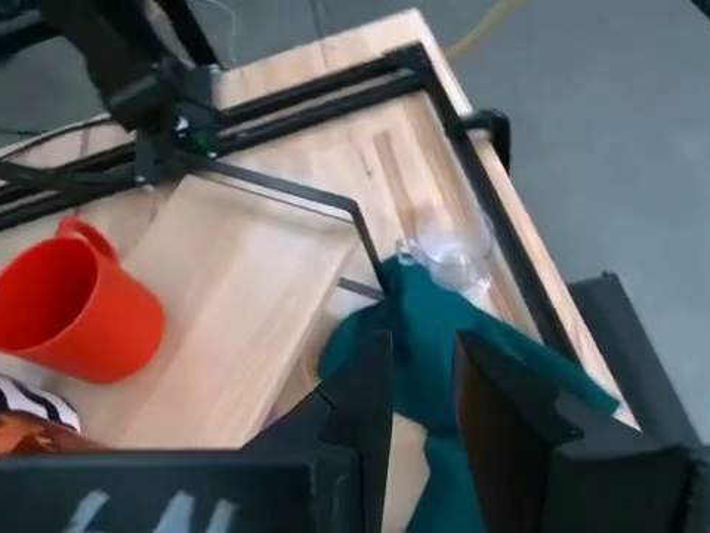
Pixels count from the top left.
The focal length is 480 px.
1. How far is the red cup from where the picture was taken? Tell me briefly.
Depth: 35 centimeters.
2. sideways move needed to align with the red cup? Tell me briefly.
About 26 centimeters left.
